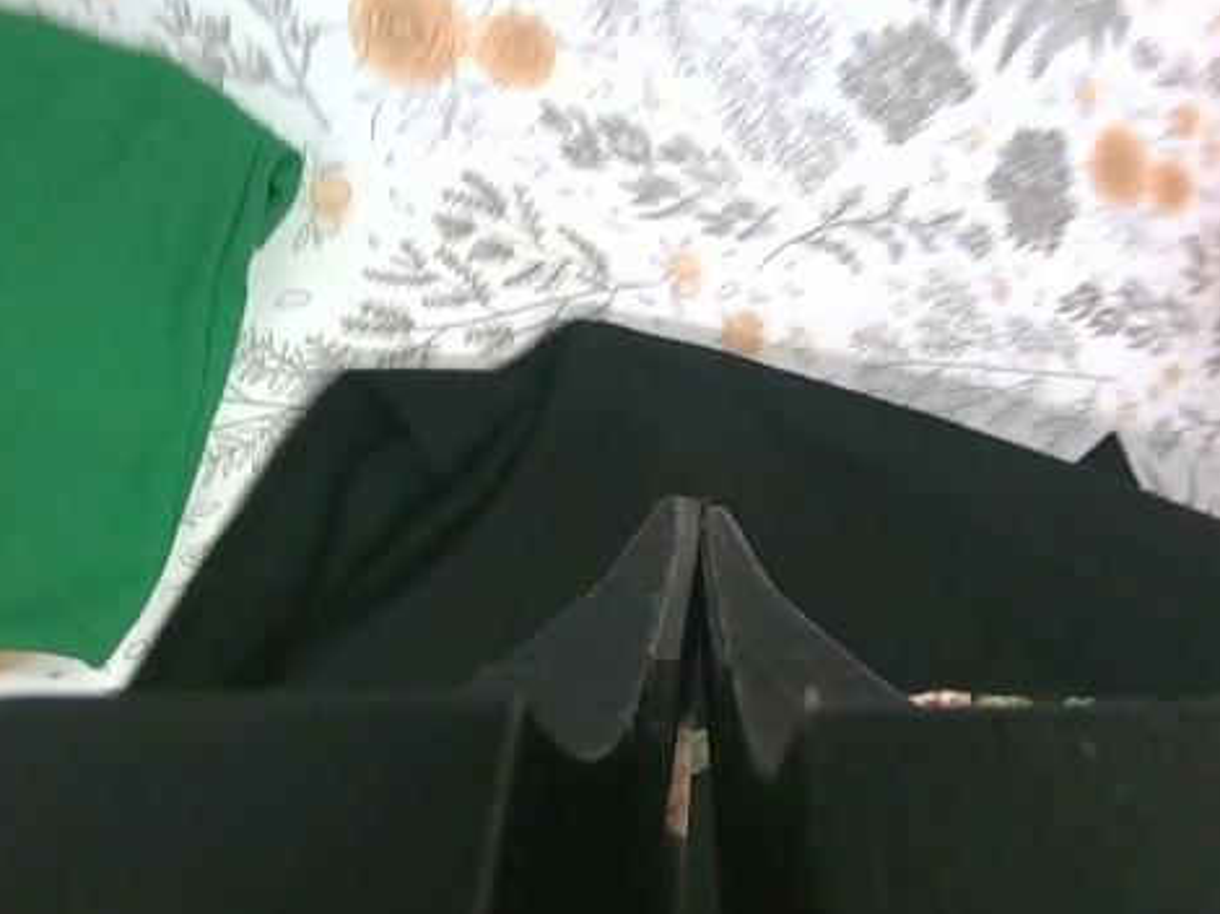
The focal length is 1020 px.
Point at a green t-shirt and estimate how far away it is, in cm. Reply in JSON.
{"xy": [84, 201], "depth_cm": 29.8}
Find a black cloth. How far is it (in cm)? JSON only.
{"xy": [437, 512], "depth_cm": 35.7}
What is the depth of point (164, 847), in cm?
3.1
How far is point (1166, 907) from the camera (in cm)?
3.0
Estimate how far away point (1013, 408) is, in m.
0.498
